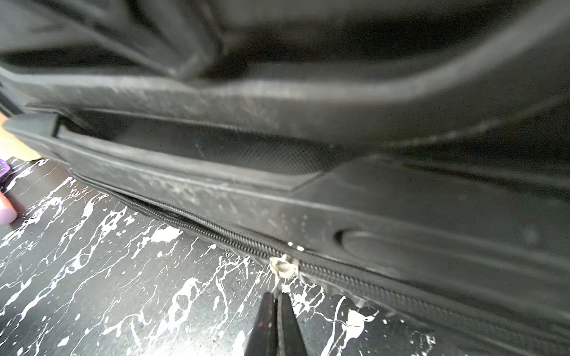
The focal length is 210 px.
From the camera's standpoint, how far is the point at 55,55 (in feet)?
0.210

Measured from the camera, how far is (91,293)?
218mm

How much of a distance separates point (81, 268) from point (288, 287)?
249mm

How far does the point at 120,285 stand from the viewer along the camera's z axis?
0.714 ft

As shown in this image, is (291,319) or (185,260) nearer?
(291,319)

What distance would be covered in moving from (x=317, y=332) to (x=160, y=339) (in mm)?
141

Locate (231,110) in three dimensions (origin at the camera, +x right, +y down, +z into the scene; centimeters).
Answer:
(-1.4, -1.6, 5.5)

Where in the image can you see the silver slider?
(283, 266)

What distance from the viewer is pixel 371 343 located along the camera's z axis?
0.517 feet

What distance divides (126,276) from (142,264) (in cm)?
1.9

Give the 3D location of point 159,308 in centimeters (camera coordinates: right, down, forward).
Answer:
(-12.3, 11.9, 19.8)

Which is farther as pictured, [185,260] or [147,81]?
[185,260]

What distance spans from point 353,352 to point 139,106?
7.69 inches

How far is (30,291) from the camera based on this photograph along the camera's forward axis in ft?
0.759

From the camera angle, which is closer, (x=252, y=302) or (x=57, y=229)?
(x=252, y=302)

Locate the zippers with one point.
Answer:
(214,235)

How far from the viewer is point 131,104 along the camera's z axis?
0.199ft

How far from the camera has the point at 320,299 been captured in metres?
0.180

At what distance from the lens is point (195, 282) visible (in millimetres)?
206
